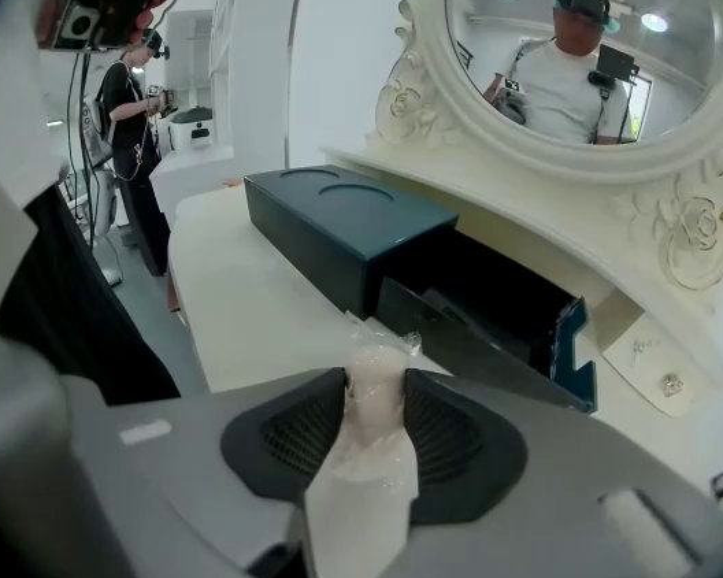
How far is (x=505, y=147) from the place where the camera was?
0.723ft

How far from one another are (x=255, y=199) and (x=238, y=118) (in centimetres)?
81.9

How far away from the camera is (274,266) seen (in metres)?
0.221

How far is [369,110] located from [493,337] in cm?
57.5

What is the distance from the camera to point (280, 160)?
0.877 m

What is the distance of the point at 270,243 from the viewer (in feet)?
0.826

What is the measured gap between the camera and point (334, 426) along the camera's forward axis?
0.099 m

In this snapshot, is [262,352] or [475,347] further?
[262,352]

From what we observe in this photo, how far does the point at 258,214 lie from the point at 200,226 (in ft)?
0.413

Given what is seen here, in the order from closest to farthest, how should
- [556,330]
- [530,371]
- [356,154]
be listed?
[530,371]
[556,330]
[356,154]

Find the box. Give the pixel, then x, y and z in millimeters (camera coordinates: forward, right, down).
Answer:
(351,228), at (154, -8, -46)

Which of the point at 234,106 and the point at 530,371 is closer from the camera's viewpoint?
the point at 530,371

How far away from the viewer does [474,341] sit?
4.49 inches

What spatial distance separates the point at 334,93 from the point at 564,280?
2.450 feet

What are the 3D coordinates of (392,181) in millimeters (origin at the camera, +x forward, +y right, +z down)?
(281, 44, -159)

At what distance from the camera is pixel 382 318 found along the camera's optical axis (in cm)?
16.5

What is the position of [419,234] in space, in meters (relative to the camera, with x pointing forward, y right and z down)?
(0.164, 0.048, -0.045)

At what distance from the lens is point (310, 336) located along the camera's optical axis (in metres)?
0.162
